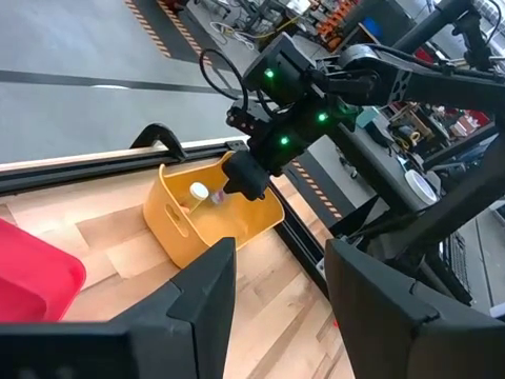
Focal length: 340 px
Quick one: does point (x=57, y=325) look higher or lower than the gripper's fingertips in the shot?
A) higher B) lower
B
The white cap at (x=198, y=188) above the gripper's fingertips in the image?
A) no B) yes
B
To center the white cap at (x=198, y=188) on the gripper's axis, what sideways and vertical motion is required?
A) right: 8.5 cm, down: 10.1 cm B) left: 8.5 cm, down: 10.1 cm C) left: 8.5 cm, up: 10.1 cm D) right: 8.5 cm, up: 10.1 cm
B
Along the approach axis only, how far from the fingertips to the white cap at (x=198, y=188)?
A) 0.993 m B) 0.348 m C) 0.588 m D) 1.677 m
B
